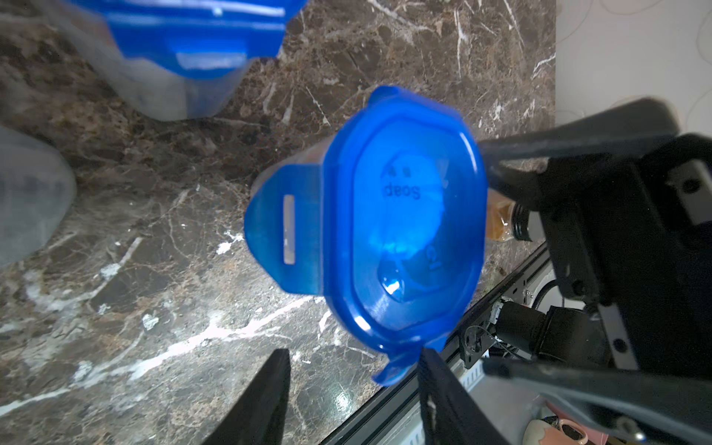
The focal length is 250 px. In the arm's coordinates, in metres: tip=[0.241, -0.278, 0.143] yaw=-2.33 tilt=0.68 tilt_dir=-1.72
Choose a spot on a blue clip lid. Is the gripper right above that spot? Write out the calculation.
Blue clip lid: pixel (391, 204)
Spot straight below the gripper: (263, 272)
Gap right in the picture ≈ 0.006 m
Gap up in the picture ≈ 0.057 m
Picture right, in the arm's axes = (cos(yaw), sin(yaw)) = (cos(-2.33), sin(-2.33)) = (-0.688, -0.725)
Picture up, in the arm's axes = (-sin(yaw), cos(yaw)) = (0.725, -0.688)
Move = gap right * picture right + gap up * picture up = 0.006 * (-0.688, -0.725) + 0.057 * (0.725, -0.688) = (0.037, -0.044) m
Target = tip + move = (0.241, -0.278) + (0.037, -0.044) = (0.278, -0.322) m
Distance to move = sqrt(0.037^2 + (-0.044)^2) = 0.057 m
Lined up (within 0.02 m)? 0.057 >= 0.02, so no
